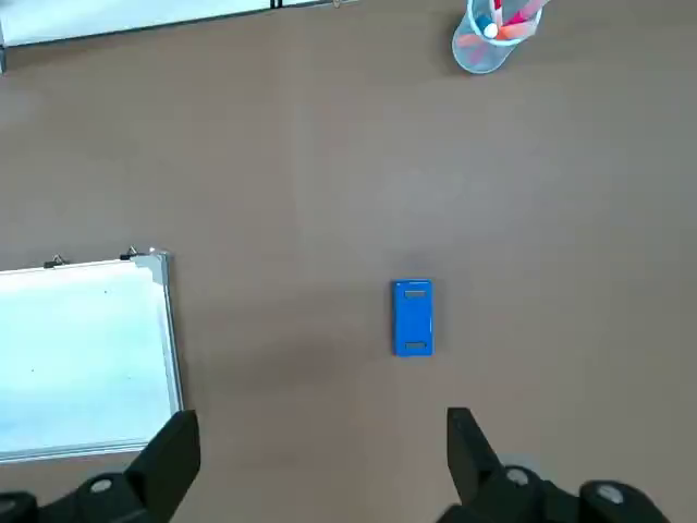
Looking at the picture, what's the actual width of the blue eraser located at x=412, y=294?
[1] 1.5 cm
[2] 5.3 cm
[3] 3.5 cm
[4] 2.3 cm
2
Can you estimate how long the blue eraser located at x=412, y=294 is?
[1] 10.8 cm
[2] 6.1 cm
1
